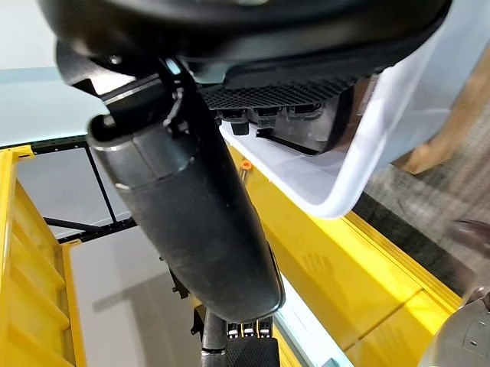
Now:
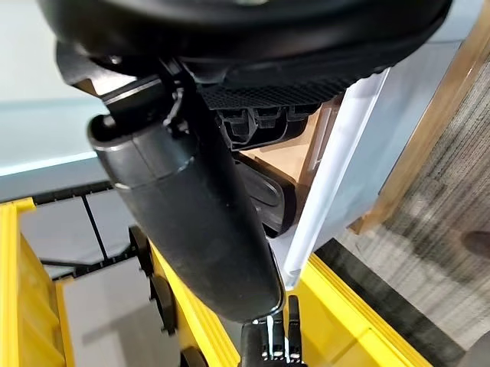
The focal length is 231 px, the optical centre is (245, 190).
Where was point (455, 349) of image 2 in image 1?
out of view
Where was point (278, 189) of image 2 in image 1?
hidden
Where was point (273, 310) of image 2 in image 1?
on the gripper
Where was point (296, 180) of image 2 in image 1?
hidden
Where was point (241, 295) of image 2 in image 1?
on the gripper
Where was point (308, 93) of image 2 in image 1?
on the gripper
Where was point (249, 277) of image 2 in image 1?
on the gripper
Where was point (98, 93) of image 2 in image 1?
on the gripper
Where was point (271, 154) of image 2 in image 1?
hidden
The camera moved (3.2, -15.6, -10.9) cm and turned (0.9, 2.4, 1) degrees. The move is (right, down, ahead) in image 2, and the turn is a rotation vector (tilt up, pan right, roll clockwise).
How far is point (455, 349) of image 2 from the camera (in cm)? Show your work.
In image 1: out of view, so can't triangulate
Depth by eye ≈ 62.8 cm
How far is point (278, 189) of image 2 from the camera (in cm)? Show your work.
In image 1: hidden, so can't triangulate
Depth by eye ≈ 47.3 cm
